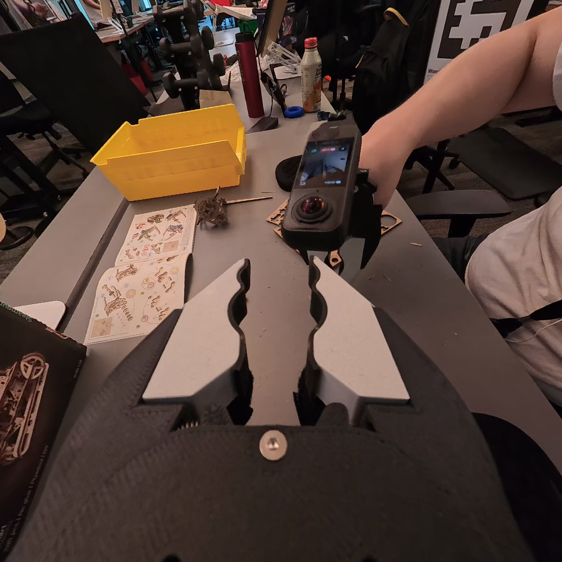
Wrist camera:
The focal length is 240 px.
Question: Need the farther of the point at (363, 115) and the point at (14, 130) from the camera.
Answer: the point at (14, 130)

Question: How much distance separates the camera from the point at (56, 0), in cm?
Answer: 318cm

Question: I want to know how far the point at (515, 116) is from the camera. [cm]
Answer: 205cm

